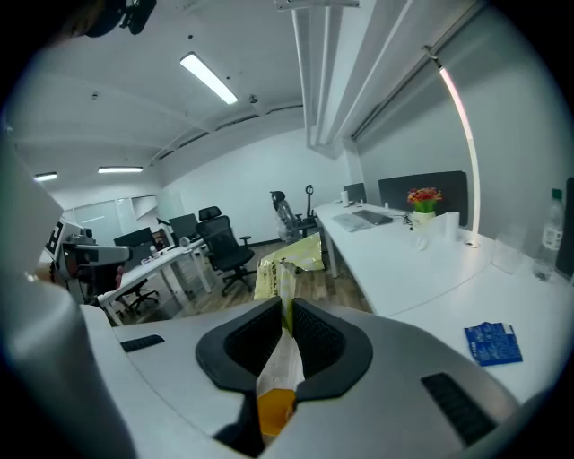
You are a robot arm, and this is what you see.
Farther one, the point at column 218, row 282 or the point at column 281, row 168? Seen from the camera, of the point at column 218, row 282 and the point at column 281, row 168 the further one is the point at column 281, row 168.
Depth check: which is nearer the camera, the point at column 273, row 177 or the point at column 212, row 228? Depth-wise, of the point at column 273, row 177 and the point at column 212, row 228, the nearer is the point at column 212, row 228.
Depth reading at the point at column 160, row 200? As far as I can tell, the point at column 160, row 200 is 364 cm from the camera.
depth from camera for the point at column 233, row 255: In camera coordinates, the point at column 233, row 255 has a depth of 185 cm.
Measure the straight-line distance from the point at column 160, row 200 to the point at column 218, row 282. From the point at column 160, row 200 to the point at column 218, row 282 it is 406 cm.
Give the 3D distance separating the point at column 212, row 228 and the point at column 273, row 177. The distance separating the point at column 212, row 228 and the point at column 273, row 177 is roughly 184 cm.
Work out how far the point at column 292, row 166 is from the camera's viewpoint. In this image, the depth of the point at column 292, row 166 is roughly 287 cm.
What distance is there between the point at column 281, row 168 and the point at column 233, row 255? The actual distance between the point at column 281, row 168 and the point at column 233, row 255 is close to 216 cm.
